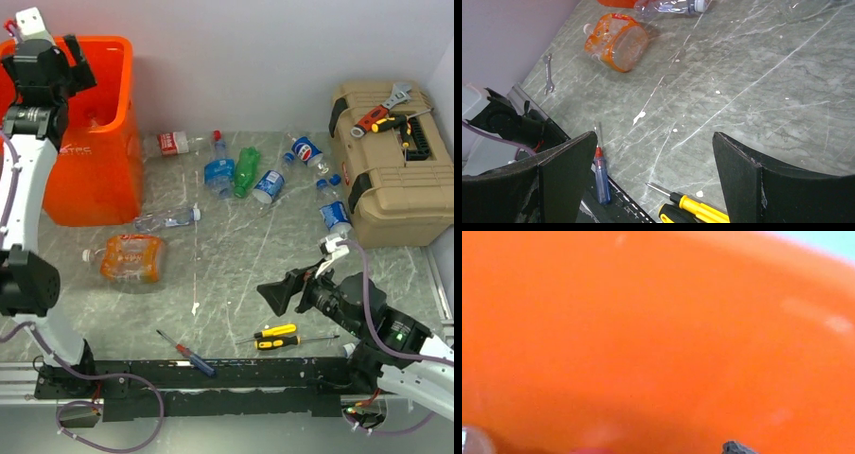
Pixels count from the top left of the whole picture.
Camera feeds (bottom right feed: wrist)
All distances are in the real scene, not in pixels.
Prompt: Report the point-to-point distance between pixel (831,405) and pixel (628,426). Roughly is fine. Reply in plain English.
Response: approx 6 in

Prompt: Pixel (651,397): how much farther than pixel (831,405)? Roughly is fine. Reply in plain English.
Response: Pixel (651,397) is 3 in farther back.

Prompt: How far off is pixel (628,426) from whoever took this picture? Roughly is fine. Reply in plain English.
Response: Pixel (628,426) sits about 14 in away.

